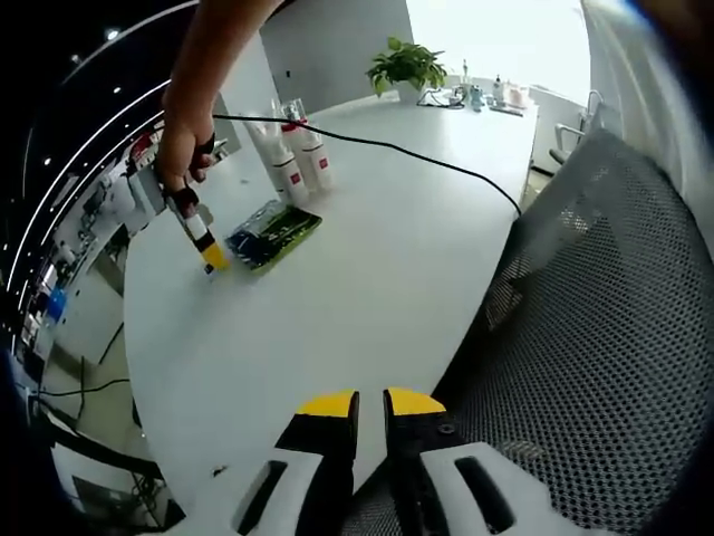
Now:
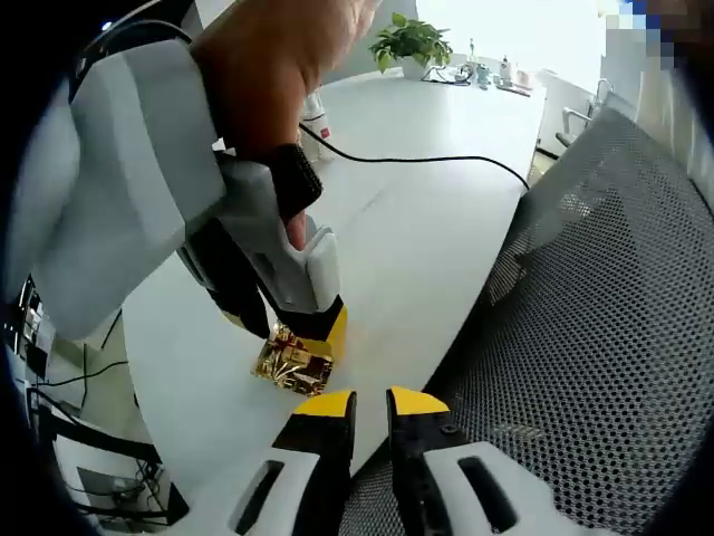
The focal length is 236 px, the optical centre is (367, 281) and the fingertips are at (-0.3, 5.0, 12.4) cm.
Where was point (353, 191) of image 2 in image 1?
[351, 222]
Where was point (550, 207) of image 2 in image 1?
[542, 230]
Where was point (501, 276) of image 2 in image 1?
[497, 301]
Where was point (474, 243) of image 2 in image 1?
[472, 264]
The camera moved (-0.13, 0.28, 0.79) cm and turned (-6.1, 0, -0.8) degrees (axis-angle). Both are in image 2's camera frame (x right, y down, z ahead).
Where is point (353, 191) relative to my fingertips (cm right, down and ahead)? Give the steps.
Match in image 1: (351, 222)
Lens distortion: small
Without the rotation = (351, 222) rotated by (6.1, 0, 0.8) degrees = (351, 194)
Shift in y = 194 - 191 = 3 px, too small to triangulate
Depth ≈ 28.2 cm
Right of the camera ≈ -1.9 cm
Down from the camera ≈ -11.4 cm
Offset = (right, down, depth) - fingertips = (-1.9, -11.4, 28.2) - (-0.3, 5.0, 12.4) = (-1.6, -16.4, 15.8) cm
Between the fingers? no
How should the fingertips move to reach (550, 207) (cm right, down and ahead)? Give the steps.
Match in image 1: (542, 230)
Lens distortion: too large to triangulate
Depth ≈ 17.4 cm
Right of the camera ≈ 18.2 cm
Down from the camera ≈ -7.4 cm
Offset = (right, down, depth) - fingertips = (18.2, -7.4, 17.4) - (-0.3, 5.0, 12.4) = (18.5, -12.4, 5.0) cm
Between the fingers? no
